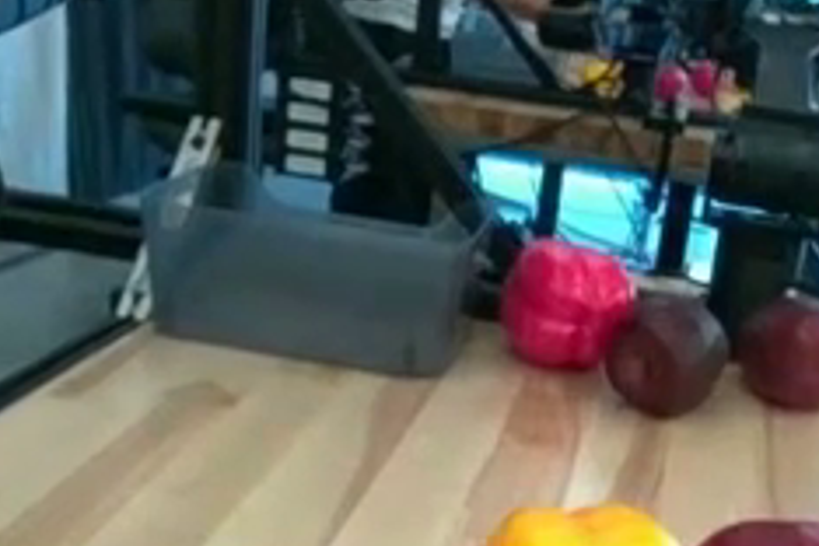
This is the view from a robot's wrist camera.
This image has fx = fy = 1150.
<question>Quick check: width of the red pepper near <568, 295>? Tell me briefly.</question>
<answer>Just about 76 millimetres.</answer>
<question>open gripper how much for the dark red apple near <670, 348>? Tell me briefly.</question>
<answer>Somewhere near 60 millimetres.</answer>
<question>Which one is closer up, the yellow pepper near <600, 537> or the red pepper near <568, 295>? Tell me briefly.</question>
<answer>The yellow pepper is closer.</answer>
